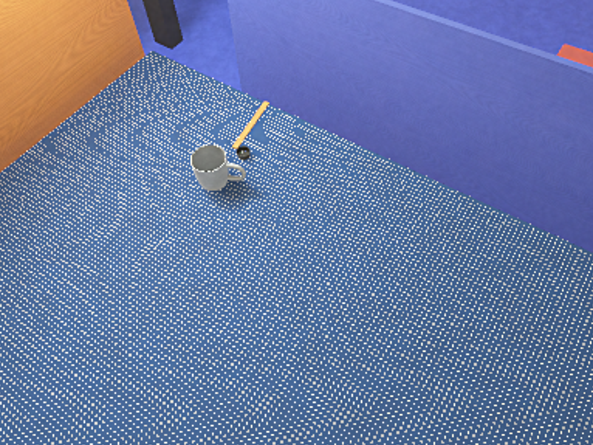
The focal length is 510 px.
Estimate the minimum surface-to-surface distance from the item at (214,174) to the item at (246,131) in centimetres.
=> 7
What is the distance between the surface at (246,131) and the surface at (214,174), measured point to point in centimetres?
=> 20
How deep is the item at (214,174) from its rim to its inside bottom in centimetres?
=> 7
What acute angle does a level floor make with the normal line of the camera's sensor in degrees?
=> 56
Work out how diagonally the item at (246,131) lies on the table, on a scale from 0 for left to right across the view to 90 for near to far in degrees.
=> 65
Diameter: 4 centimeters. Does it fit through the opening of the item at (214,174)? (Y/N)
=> Y
